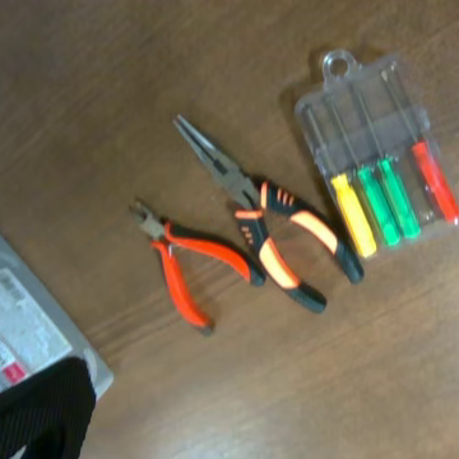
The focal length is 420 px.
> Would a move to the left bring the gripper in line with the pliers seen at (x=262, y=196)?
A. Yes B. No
A. Yes
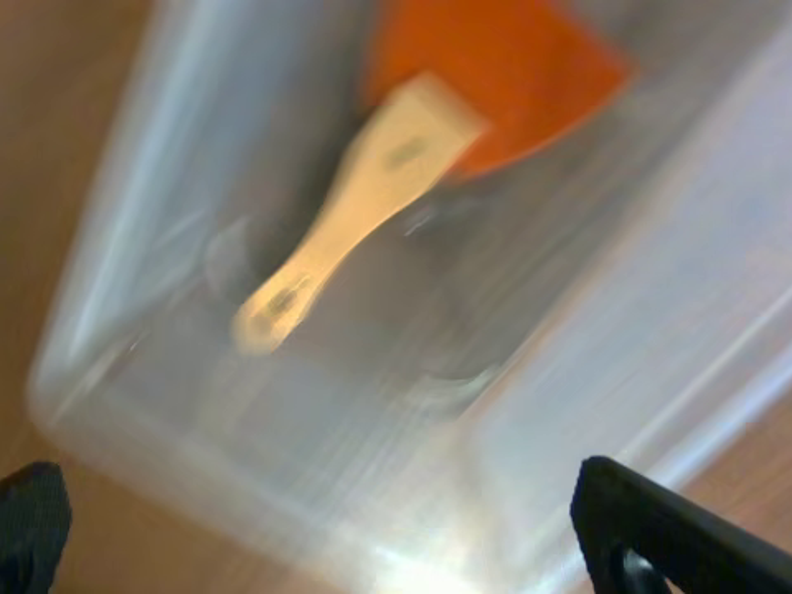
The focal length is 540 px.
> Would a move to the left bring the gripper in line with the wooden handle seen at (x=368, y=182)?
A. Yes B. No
B. No
